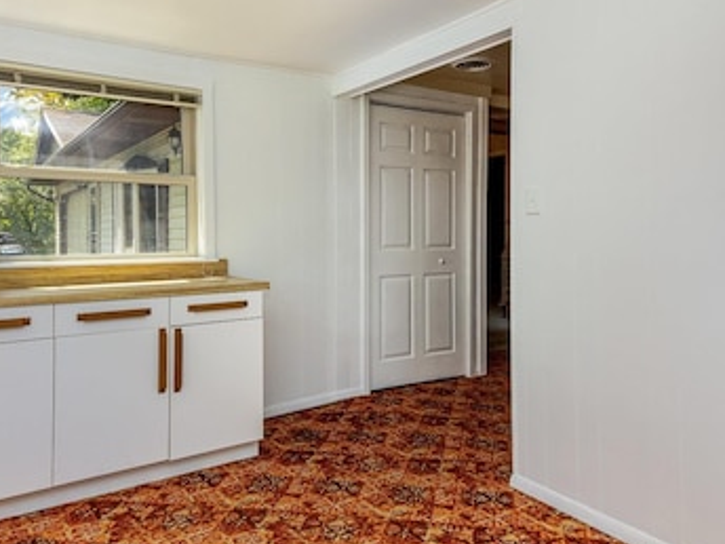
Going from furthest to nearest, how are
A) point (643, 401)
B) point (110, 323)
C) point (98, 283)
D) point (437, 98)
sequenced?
point (437, 98)
point (98, 283)
point (110, 323)
point (643, 401)

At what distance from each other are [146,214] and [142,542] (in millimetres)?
1881

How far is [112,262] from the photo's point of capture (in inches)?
133

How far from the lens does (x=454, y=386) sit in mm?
4491

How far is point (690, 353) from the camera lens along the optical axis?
2028 mm

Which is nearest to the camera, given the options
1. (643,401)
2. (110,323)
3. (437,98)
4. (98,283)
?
(643,401)

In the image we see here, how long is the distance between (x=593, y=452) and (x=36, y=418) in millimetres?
2287

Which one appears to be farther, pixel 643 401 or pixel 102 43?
pixel 102 43

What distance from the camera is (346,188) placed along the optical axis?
4137 mm

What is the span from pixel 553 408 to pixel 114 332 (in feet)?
6.44

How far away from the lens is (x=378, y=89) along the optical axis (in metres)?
3.99

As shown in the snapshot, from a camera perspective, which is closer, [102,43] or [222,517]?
[222,517]

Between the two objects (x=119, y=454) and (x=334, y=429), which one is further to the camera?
(x=334, y=429)

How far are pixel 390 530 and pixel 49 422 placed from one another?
4.94 feet

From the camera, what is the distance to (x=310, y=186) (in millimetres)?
4000

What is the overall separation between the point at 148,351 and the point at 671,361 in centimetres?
220

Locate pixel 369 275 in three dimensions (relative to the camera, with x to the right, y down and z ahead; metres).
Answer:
(0.06, 0.02, 4.27)

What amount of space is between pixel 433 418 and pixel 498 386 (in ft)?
3.03

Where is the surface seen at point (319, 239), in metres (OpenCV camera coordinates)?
(-0.29, -0.23, 4.05)

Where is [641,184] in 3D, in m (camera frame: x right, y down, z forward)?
(1.02, -0.32, 2.15)

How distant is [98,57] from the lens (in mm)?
3239

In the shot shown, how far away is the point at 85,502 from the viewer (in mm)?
2691

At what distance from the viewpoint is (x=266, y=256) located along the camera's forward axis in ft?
12.6
